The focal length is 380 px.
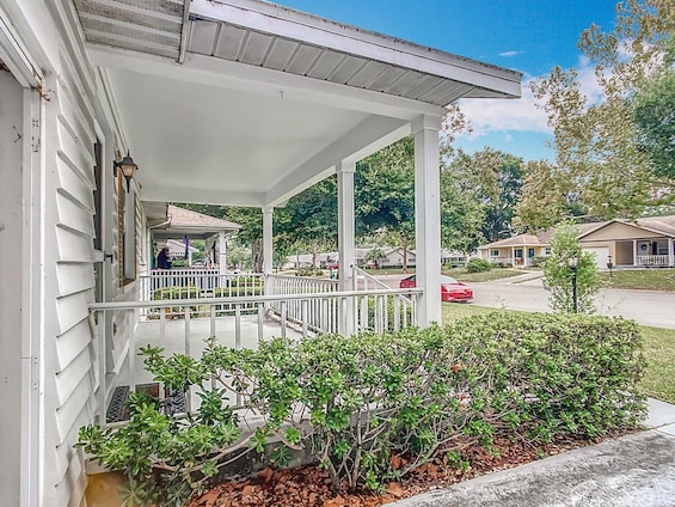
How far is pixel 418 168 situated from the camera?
365cm

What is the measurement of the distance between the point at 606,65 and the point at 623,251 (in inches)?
486

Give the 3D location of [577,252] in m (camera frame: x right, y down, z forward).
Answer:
(3.57, -0.01, 5.56)

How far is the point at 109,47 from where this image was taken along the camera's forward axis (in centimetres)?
242

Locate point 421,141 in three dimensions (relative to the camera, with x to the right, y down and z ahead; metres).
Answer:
(0.80, -1.06, 3.64)

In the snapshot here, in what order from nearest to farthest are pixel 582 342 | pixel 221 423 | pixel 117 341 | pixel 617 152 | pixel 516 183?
1. pixel 221 423
2. pixel 582 342
3. pixel 117 341
4. pixel 617 152
5. pixel 516 183

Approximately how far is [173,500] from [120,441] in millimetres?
485

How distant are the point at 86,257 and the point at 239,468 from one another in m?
1.64

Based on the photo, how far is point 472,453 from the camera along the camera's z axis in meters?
2.84

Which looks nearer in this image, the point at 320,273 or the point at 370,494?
the point at 370,494

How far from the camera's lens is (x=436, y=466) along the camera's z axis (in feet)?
8.75

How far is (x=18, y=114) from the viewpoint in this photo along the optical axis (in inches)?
59.6

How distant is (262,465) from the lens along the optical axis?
255 cm

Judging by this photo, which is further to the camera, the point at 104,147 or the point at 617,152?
the point at 617,152

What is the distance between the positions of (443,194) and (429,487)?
10.7 metres

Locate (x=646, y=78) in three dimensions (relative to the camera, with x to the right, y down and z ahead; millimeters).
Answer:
(7099, -4003, 8646)

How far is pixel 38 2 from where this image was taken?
1.49 meters

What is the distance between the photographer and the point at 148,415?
194 centimetres

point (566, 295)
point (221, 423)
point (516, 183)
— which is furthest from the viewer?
point (516, 183)

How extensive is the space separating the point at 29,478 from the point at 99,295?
169 centimetres

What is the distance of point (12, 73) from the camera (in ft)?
4.77

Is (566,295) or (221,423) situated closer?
(221,423)

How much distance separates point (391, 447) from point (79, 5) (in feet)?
10.5
